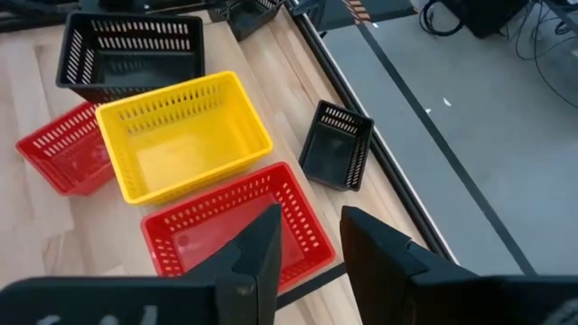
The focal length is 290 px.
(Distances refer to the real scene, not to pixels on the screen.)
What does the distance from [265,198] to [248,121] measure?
9.1cm

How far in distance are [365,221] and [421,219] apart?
1.682 ft

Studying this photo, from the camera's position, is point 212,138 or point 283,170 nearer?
point 283,170

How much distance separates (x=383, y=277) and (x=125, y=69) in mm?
427

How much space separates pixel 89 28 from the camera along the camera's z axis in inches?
14.45

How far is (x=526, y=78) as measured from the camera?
6.746 feet

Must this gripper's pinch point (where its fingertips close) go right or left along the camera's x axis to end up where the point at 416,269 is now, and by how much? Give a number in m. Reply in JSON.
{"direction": "right", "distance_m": 0.017}

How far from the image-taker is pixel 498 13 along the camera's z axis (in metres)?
2.036

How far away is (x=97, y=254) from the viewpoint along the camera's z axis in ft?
1.417

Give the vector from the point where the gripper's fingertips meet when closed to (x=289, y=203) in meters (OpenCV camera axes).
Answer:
(-0.007, 0.024, 0.216)

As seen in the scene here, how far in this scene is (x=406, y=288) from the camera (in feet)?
0.202

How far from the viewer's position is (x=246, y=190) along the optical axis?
0.317m

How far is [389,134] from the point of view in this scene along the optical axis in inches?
64.46

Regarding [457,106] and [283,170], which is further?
[457,106]

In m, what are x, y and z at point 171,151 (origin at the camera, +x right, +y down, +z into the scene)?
(-0.137, -0.016, 0.348)

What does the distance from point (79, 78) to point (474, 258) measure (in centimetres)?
170.7

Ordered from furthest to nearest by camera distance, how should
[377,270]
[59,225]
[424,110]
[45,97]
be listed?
[424,110] → [45,97] → [59,225] → [377,270]

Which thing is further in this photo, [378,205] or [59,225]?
[378,205]

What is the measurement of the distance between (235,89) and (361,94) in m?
1.496

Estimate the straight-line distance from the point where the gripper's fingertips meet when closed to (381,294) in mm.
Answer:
41

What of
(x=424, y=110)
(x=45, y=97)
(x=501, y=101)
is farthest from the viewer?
(x=501, y=101)

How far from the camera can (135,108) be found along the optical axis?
1.043ft

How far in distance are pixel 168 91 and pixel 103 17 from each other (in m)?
0.149

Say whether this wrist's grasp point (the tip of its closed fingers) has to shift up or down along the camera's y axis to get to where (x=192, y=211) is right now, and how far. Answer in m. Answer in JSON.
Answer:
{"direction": "down", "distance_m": 0.029}

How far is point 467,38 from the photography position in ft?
6.969

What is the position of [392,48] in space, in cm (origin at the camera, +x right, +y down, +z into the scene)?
(70.3, -77.4, 194.3)

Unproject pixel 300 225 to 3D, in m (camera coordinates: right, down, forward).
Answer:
(0.015, 0.065, 0.317)
